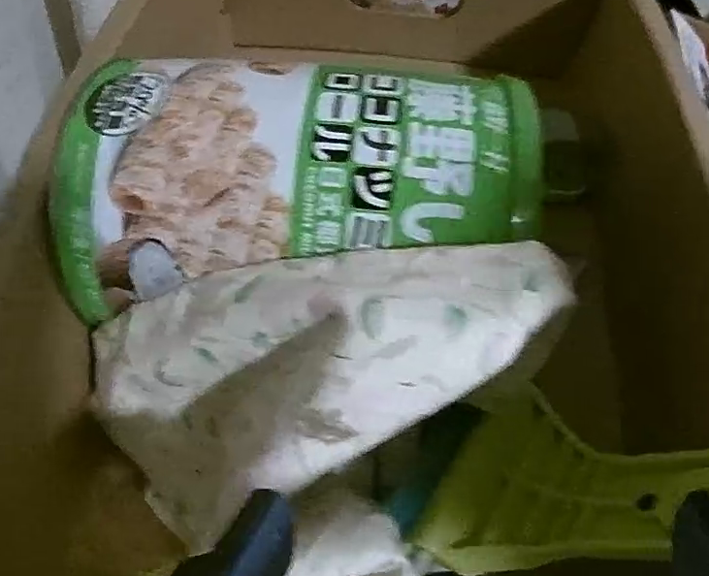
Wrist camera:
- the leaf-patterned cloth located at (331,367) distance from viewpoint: 12.7 cm
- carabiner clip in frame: no
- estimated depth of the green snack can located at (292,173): 15.7 cm
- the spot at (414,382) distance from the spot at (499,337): 2.1 cm
